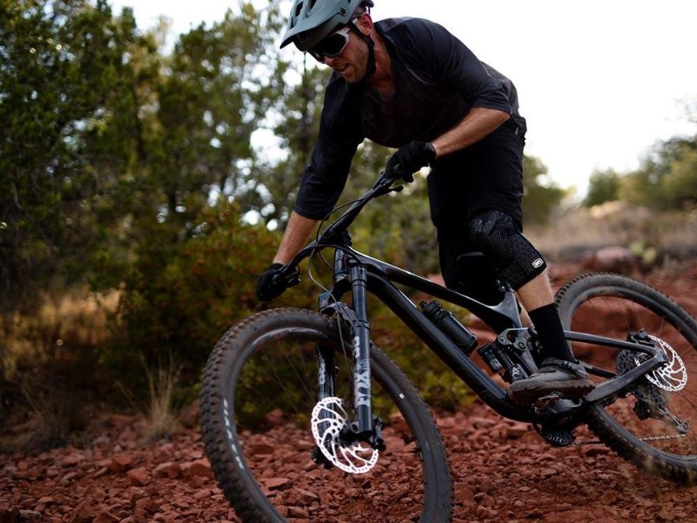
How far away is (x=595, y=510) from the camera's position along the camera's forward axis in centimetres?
315

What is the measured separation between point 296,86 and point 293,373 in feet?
13.2

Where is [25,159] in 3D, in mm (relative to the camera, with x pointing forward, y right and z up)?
(5812, -2554, 803)

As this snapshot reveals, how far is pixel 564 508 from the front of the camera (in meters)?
3.21

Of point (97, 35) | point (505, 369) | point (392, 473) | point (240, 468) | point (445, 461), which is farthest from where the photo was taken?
point (97, 35)

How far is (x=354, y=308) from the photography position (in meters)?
2.81

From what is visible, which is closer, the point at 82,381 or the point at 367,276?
the point at 367,276

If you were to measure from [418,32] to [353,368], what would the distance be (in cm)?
148

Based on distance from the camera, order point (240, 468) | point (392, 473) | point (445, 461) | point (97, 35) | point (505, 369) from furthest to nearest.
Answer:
point (97, 35)
point (392, 473)
point (505, 369)
point (445, 461)
point (240, 468)

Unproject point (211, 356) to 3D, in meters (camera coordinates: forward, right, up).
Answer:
(2.51, -0.47, -0.32)

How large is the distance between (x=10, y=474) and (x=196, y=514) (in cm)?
187

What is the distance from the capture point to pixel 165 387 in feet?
19.9

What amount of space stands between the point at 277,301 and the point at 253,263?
1.23 ft

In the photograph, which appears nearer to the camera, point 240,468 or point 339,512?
point 240,468

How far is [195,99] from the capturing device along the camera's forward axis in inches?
301

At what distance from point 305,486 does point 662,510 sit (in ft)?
5.72

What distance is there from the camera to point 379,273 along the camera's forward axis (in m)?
2.99

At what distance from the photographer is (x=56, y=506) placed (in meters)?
3.98

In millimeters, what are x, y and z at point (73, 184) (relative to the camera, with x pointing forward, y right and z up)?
(6511, -2439, 680)

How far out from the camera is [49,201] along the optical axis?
5.87m

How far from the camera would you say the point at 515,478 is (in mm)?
3783

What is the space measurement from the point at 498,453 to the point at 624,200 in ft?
57.6

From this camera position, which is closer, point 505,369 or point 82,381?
point 505,369
